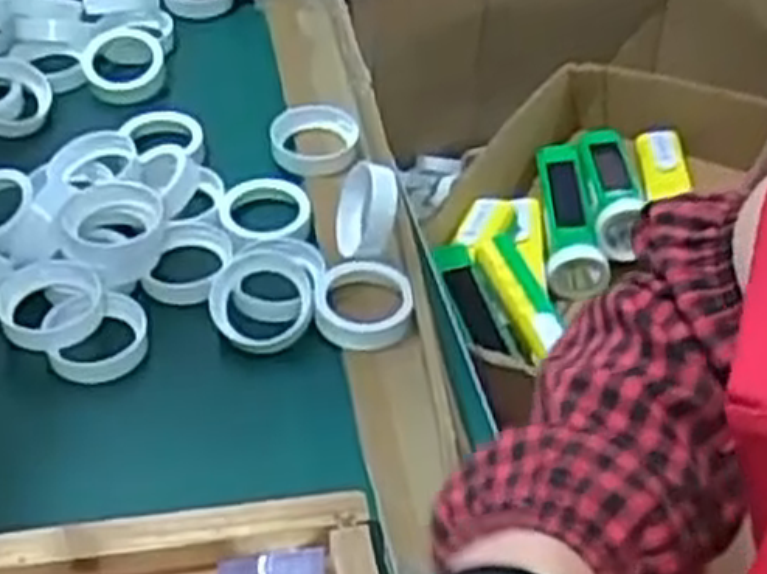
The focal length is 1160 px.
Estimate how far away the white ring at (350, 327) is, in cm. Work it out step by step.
Endpoints: (313, 306), (414, 306)
Real size ≈ 5.4 cm
Size in pixels = 414 - 313 = 101 px
Depth = focal length · real size / size in pixels = 1160 · 5.4 / 101 = 62.0 cm
